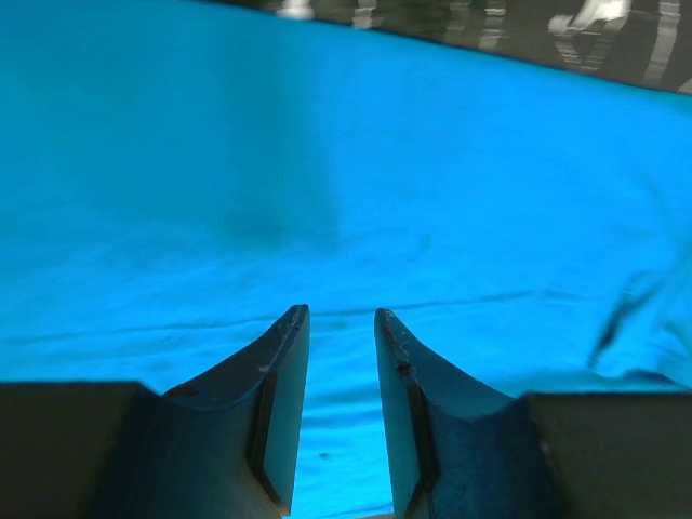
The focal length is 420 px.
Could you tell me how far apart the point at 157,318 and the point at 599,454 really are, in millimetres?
approx 177 millimetres
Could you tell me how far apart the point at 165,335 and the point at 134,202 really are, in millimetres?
approx 64 millimetres
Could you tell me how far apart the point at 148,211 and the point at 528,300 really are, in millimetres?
approx 203 millimetres
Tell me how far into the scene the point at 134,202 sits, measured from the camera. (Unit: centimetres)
Roughly 14.8 centimetres.
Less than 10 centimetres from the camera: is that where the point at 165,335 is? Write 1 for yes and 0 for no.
0
